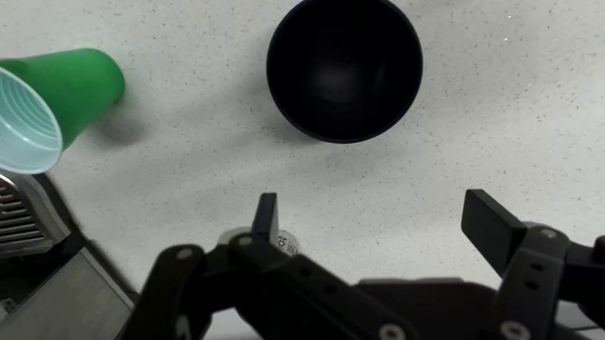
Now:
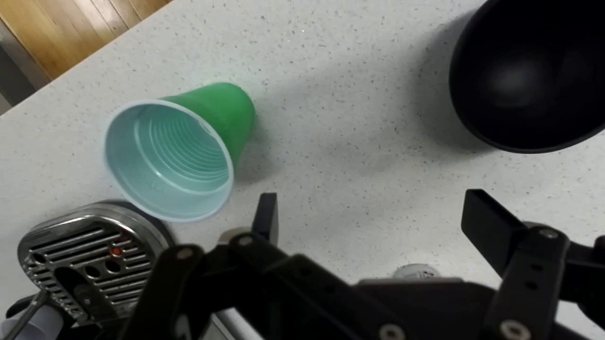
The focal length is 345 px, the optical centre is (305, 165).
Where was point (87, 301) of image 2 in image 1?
out of view
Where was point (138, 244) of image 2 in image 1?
[13, 192]
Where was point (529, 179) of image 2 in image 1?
[363, 165]
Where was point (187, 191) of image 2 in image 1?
[38, 146]
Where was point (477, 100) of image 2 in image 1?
[308, 93]
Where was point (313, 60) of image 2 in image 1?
[173, 38]
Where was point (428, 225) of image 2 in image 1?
[284, 197]
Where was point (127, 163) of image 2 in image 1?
out of view
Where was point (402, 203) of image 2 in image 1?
[261, 176]
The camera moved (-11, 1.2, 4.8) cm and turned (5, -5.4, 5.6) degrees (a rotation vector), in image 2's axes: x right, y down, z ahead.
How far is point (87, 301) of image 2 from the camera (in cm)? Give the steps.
Same point in image 1: out of view, so can't triangulate
Depth by eye ~ 42.8 cm
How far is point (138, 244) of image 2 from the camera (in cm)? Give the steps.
Same point in image 1: (13, 192)
Lens distortion: small
Without the rotation = (13, 192) rotated by (-5, 5.4, -5.6) degrees = (66, 245)
Disparity in x = 66 - 138 = -72 px
Pixels from centre = 66 - 305 = -239 px
Depth = (focal length * move right - pixels from centre * move ahead) / disparity = (345 * (-11) - (-239) * 4.8) / (-72) = (-3795 - (-1147.2)) / (-72) = -2647.8 / (-72) = 36.8 cm
